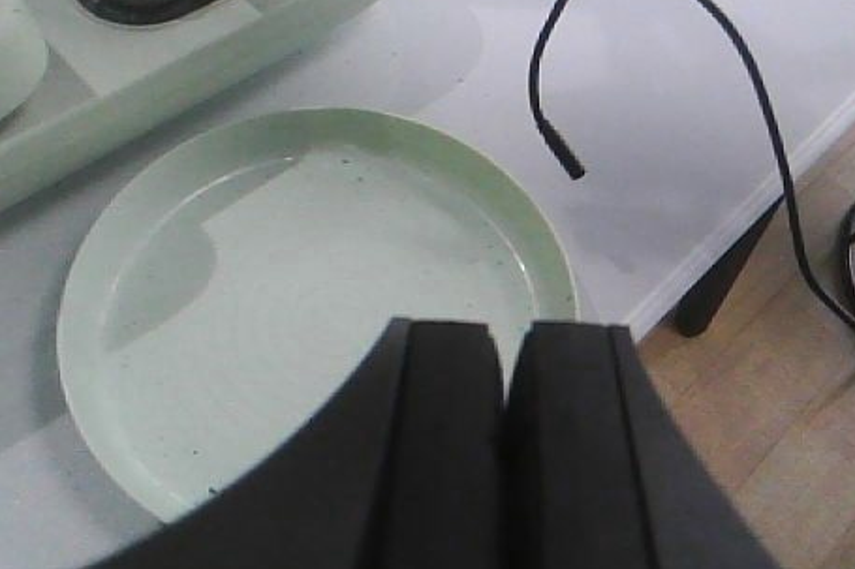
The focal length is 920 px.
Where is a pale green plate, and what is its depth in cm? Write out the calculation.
Location: (248, 267)
Opposite edges: (62, 380), (515, 184)
Span in pixels = sqrt((515 - 62)^2 + (380 - 184)^2) = 494 px
Actual span ≈ 18.3 cm
Depth = focal length * actual span / span in pixels = 920 * 18.3 / 494 = 34.1 cm
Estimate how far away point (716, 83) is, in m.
0.48
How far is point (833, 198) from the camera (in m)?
1.49
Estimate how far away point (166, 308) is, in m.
0.34
